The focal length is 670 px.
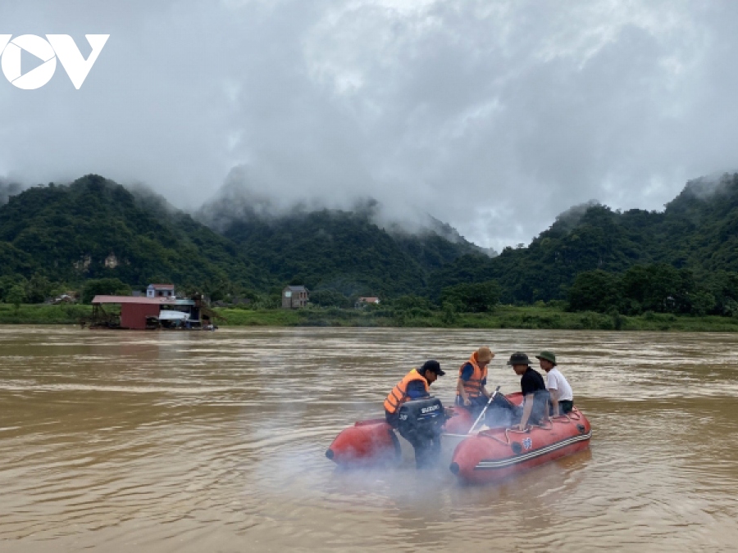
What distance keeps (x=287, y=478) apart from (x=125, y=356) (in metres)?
18.9

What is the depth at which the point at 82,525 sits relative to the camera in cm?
576

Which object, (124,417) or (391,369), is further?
(391,369)

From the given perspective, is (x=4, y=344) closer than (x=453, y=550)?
No

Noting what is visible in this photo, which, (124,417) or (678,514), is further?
(124,417)

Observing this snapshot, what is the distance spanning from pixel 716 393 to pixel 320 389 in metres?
9.19

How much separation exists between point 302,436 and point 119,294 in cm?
6534

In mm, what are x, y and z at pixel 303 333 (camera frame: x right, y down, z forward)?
(-4522, 4015, 46816)

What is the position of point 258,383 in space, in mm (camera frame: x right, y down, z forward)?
(-2679, 2623, 16420)

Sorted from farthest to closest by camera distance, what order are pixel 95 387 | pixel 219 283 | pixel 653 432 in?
pixel 219 283
pixel 95 387
pixel 653 432

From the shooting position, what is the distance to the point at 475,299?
2753 inches

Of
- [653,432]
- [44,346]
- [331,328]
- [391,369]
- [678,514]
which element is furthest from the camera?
[331,328]

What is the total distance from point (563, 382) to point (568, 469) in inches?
59.8

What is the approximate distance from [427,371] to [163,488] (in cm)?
306

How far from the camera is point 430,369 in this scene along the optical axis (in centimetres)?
759

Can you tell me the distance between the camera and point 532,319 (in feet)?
203

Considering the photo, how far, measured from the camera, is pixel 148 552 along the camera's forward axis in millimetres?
5133

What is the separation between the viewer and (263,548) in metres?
5.24

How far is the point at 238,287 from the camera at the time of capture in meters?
79.8

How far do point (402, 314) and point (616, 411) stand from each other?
53.1 metres

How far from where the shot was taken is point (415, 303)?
229 ft

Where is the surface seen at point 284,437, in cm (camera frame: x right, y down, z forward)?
(-121, 232, 969)

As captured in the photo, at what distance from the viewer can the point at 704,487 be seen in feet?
23.4
